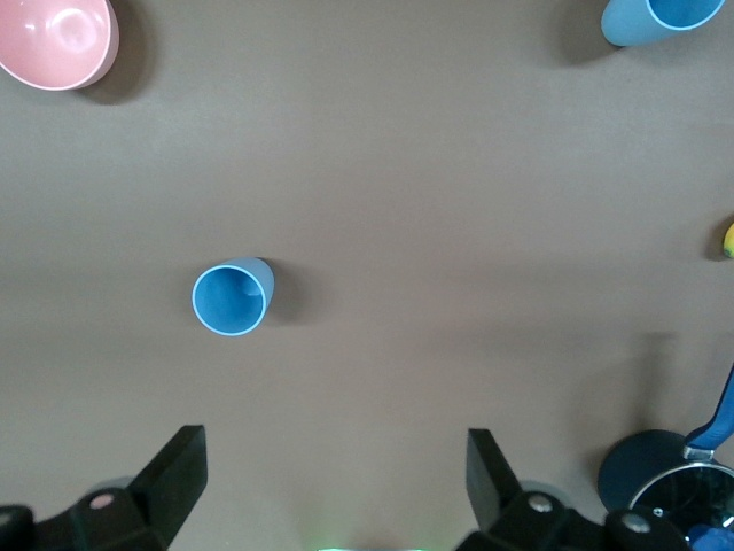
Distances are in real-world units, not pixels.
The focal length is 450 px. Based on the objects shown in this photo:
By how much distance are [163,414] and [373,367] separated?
0.998 feet

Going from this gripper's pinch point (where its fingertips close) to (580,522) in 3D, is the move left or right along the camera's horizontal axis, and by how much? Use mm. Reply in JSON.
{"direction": "right", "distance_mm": 61}

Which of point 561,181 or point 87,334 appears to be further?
point 87,334

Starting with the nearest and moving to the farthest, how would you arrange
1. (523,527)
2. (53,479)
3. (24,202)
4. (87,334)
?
1. (523,527)
2. (24,202)
3. (87,334)
4. (53,479)

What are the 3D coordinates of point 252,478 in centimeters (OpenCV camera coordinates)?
(-17.2, 29.4, 64.7)

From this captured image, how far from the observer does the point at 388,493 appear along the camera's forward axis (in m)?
0.656

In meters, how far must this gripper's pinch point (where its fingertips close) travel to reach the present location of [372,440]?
0.501

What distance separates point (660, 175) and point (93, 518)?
25.33 inches

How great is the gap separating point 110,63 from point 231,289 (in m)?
0.287

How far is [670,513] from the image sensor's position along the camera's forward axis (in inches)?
22.55

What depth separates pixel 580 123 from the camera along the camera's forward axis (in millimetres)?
532

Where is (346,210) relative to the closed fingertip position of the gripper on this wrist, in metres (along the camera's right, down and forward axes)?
(-0.018, -0.143, 0.391)

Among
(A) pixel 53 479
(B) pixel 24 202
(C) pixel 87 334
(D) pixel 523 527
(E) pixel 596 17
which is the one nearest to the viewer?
(D) pixel 523 527

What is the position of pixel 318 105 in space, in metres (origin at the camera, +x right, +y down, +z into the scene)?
(-0.061, -0.204, 0.525)

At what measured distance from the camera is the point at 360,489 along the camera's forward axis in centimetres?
65.4

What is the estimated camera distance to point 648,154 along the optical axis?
0.542 metres

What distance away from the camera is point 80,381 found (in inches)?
23.93

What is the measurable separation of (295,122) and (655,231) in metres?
0.474

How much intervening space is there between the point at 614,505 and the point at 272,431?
486 mm

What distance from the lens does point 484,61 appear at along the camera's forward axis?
0.515 m

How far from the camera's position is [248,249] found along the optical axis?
56.6 cm

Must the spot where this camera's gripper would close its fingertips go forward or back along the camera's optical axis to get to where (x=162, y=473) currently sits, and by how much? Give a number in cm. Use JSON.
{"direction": "back", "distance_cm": 4.5}

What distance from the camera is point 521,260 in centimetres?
57.2

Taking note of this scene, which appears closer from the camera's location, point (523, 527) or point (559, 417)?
point (523, 527)

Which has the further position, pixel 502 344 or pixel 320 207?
pixel 502 344

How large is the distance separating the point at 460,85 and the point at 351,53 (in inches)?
5.22

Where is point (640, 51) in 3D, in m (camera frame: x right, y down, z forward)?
(0.317, -0.265, 0.514)
